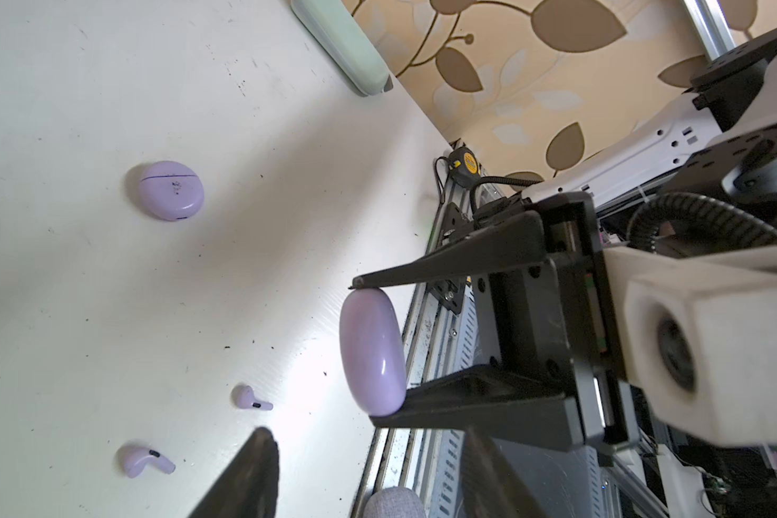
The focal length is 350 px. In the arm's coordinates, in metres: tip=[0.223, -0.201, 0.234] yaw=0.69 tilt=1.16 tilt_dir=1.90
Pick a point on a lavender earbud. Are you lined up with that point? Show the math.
Lavender earbud: pixel (138, 455)
Where the gripper would land if lowered straight down: (163, 475)
Error right in the image ≈ -0.020 m
Error up in the image ≈ 0.010 m
Image right, in the arm's axes = (cos(yaw), sin(yaw)) = (cos(0.69), sin(0.69)) = (0.771, 0.637)
Image up, in the arm's axes = (-sin(yaw), cos(yaw)) = (-0.637, 0.771)
Move = error right × image right + error up × image up = -0.020 × (0.771, 0.637) + 0.010 × (-0.637, 0.771) = (-0.022, -0.005) m
Target = tip + move = (0.223, -0.201) + (-0.022, -0.005) = (0.201, -0.206) m
Distance to move = √((-0.022)² + (-0.005)²) = 0.023 m
Lined up (within 0.02 m)? 0.023 ≥ 0.02, so no
